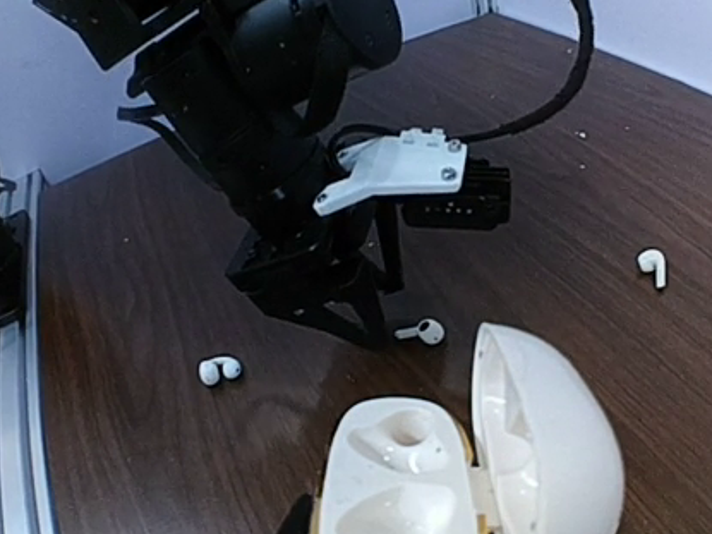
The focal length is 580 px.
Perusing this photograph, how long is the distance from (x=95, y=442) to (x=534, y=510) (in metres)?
0.365

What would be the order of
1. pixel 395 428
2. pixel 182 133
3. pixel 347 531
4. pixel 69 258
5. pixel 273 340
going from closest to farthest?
pixel 347 531, pixel 395 428, pixel 182 133, pixel 273 340, pixel 69 258

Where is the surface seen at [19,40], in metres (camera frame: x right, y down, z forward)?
(-0.427, -0.271, 0.607)

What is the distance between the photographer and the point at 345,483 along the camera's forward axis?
3.17 inches

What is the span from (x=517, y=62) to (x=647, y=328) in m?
0.439

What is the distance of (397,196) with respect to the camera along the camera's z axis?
279 mm

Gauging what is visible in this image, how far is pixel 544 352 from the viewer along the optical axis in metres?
0.083

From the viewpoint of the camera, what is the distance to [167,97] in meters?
0.255

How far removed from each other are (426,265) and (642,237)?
0.547 feet

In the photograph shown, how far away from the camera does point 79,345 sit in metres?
0.432

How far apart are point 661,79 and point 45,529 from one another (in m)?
0.713

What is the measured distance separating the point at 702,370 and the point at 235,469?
0.286 meters

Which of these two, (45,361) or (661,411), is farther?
(45,361)

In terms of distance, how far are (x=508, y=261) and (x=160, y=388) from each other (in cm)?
26.5

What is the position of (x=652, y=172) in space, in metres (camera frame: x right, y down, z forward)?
(0.257, -0.078, 0.455)

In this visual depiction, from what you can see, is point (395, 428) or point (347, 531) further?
point (395, 428)

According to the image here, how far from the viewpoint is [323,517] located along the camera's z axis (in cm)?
7.6

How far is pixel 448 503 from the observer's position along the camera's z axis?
7.6 cm

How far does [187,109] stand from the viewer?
25.6cm

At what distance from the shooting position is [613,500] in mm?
65

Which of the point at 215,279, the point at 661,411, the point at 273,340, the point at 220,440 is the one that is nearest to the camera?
the point at 661,411

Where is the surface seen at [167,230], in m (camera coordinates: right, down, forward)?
(-0.178, -0.032, 0.530)

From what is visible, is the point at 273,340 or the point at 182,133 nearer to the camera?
the point at 182,133
